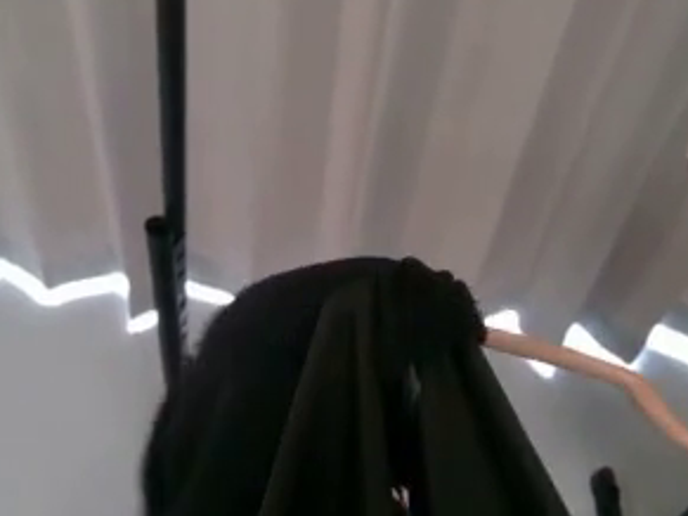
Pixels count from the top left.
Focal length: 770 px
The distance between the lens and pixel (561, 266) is 1.5 m.
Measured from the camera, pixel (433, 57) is 1.2 m away.
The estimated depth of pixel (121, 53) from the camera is 1.2 m.
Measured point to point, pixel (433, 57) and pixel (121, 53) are 0.5 m apart.
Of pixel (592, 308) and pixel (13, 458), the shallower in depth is pixel (13, 458).
